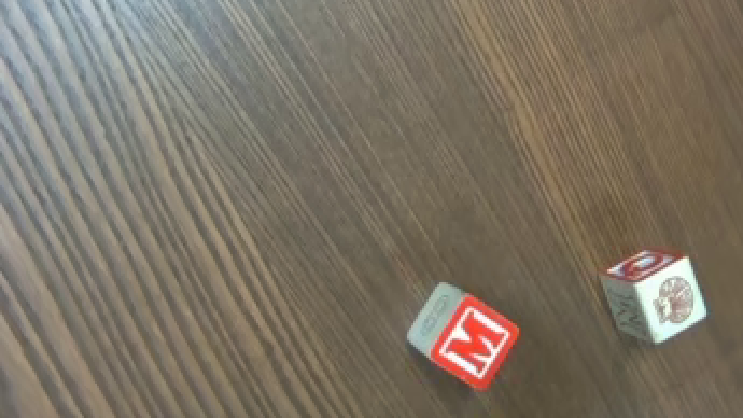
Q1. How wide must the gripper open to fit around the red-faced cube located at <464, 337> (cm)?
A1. 3.9

